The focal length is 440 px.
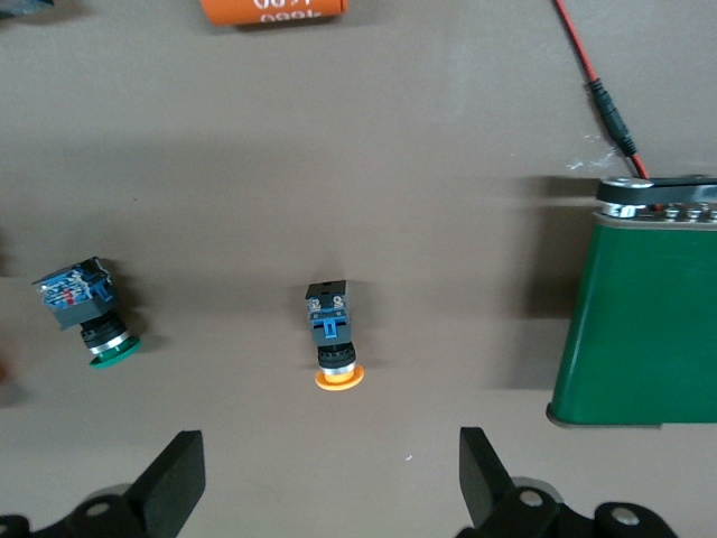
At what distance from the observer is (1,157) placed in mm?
297

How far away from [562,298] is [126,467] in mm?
426

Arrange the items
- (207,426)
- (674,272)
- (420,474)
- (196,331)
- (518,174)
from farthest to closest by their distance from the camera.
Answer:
(420,474) → (207,426) → (196,331) → (518,174) → (674,272)

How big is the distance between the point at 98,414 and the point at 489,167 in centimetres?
39.0

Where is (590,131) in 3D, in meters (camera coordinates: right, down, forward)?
(0.161, -0.100, 0.303)

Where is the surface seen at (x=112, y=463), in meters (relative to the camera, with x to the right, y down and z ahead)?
(-0.236, 0.179, 0.406)

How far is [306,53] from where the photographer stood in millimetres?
278

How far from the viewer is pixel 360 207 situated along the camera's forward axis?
319mm

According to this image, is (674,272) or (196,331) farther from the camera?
(196,331)

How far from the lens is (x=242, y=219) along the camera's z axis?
32.0cm

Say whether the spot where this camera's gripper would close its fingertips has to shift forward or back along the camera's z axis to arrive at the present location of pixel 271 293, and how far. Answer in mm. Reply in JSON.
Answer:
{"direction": "forward", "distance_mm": 180}

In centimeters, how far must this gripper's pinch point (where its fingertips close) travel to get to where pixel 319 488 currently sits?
30.5

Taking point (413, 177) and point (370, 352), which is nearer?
point (413, 177)

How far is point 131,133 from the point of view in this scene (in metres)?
0.294

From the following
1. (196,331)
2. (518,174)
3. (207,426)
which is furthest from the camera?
(207,426)

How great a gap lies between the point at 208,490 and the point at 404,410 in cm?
21.1

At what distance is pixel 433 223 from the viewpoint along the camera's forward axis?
0.326 meters

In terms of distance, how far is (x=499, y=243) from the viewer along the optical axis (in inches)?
13.13

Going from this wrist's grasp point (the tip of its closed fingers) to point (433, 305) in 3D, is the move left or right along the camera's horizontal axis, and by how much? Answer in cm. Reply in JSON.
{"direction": "right", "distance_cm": 6.8}

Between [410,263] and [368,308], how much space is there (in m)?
0.051

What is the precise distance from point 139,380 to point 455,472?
0.307 meters

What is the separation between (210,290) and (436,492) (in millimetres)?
300

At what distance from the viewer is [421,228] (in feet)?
1.072

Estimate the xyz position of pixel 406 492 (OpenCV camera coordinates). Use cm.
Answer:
(4.4, 22.0, 43.4)

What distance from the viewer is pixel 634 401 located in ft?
1.014

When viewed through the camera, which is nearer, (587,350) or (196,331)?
(587,350)

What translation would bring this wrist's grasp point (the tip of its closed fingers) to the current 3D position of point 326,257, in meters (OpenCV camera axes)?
(-0.017, -0.075, 0.170)
